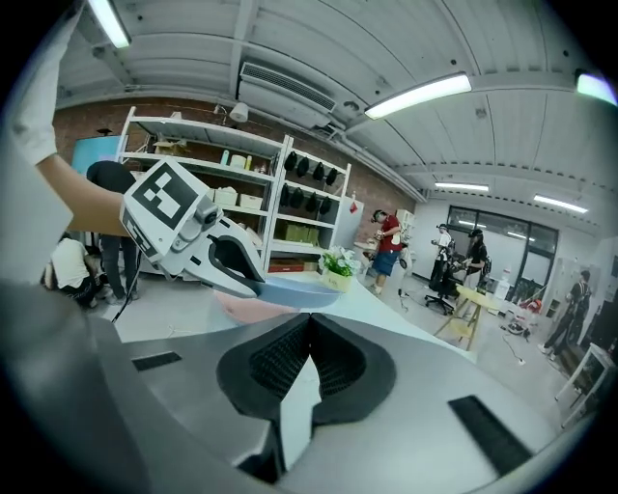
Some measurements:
<question>depth from camera for the point at (422, 253)
Options: 4.18 m | 7.27 m | 12.64 m</question>
<answer>4.18 m</answer>
<question>Which is closer: the point at (325, 118), the pink plate at (246, 307)?
Options: the point at (325, 118) | the pink plate at (246, 307)</question>
<answer>the pink plate at (246, 307)</answer>
<question>Give an estimate of the distance between the point at (342, 190) and the pink plate at (246, 307).
Options: 2.15 m | 4.05 m</question>
<answer>2.15 m</answer>
<question>What depth does the camera see the point at (342, 190) at?
Options: 8.12 m | 2.17 m | 4.20 m</question>
<answer>2.17 m</answer>
<question>How far into the scene is the point at (433, 299), counting from the camera?
Options: 0.55 m | 2.42 m | 5.08 m | 1.15 m</question>
<answer>2.42 m</answer>
